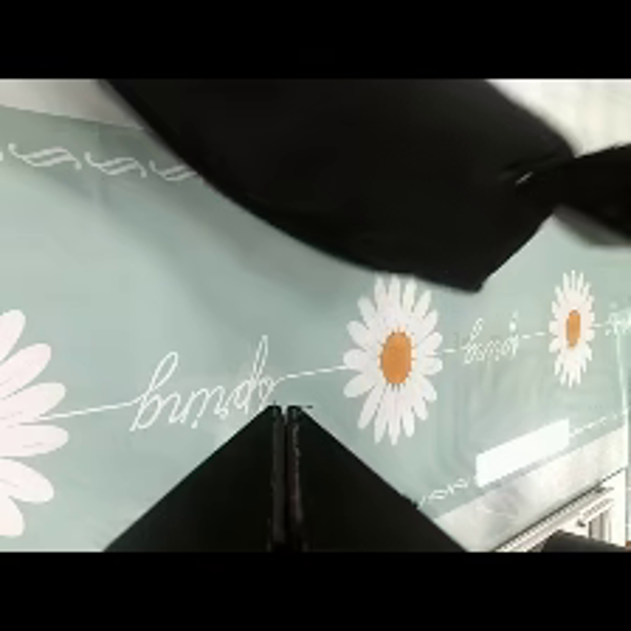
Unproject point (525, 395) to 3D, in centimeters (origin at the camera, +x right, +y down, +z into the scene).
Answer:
(21.2, 6.4, 62.2)

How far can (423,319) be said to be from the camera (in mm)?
505

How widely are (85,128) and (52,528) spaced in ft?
0.593

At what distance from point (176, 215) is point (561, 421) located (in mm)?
495

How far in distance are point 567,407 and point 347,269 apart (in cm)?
36.8

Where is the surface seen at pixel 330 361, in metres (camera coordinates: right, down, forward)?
(0.023, 0.023, 0.432)

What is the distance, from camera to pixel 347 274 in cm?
44.1

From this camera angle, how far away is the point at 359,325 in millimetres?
451

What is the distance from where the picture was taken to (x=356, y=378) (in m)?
0.451

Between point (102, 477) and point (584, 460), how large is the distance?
1.883ft

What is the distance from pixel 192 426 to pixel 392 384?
0.575 ft

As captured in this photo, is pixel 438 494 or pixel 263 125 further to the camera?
pixel 438 494

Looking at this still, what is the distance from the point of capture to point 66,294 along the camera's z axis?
0.994 feet

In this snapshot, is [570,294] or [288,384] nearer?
[288,384]

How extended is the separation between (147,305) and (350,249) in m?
0.155

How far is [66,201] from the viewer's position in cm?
30.1

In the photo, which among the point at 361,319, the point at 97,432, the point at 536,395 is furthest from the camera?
the point at 536,395

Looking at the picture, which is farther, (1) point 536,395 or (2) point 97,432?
(1) point 536,395

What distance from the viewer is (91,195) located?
0.310 m

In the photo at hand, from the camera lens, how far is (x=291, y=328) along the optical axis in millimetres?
406

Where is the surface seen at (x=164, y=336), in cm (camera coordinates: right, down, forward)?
(-6.5, 0.5, 34.2)

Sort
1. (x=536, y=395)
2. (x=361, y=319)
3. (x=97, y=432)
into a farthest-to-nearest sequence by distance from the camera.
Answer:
(x=536, y=395), (x=361, y=319), (x=97, y=432)

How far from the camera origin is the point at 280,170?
15.23 inches
